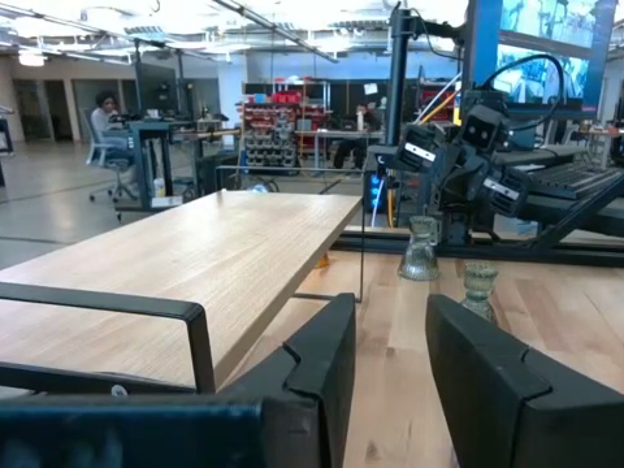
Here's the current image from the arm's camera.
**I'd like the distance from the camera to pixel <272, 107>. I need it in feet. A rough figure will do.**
14 feet

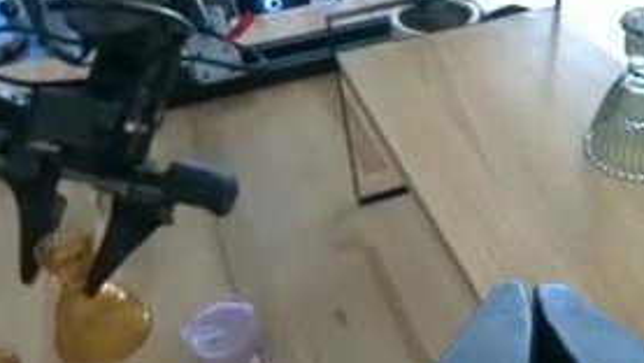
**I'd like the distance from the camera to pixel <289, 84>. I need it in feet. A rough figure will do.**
3 feet

